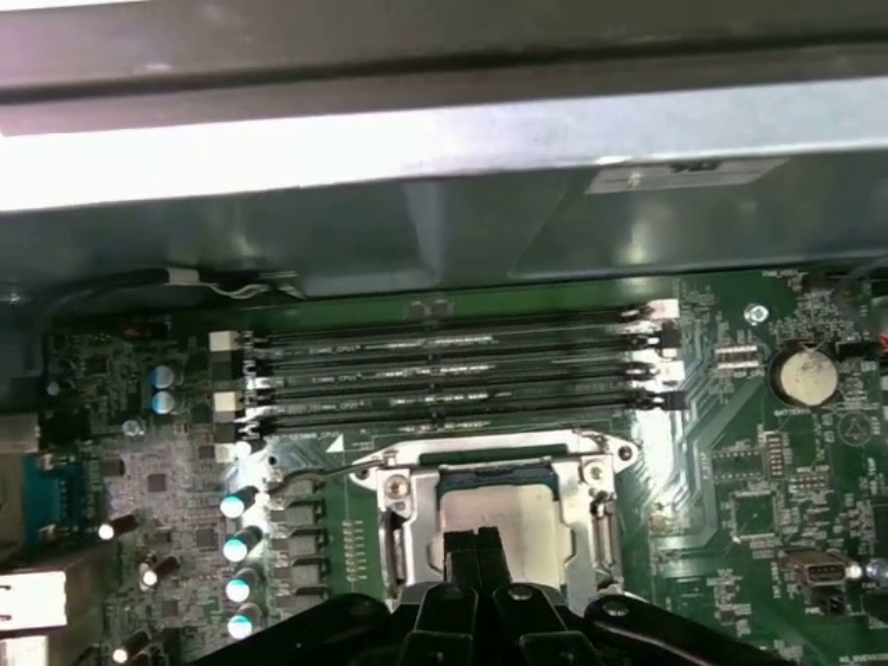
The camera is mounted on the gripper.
1. What's the coin battery's width?
1 in
2. What's the camera depth reading for the cpu cover?
8 in
